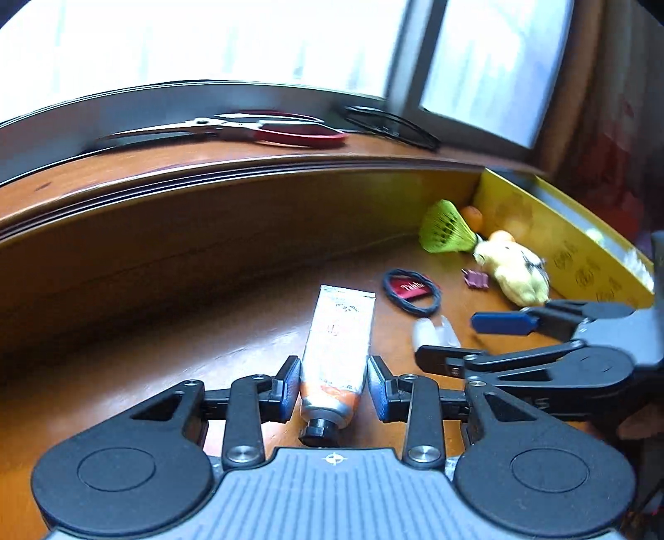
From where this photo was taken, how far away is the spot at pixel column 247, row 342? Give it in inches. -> 7.9
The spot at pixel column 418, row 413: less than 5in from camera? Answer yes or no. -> yes
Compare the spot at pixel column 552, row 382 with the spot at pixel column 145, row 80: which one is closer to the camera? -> spot at pixel column 552, row 382
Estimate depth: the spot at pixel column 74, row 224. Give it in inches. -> 5.2
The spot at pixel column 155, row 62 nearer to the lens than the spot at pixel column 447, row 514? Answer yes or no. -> no
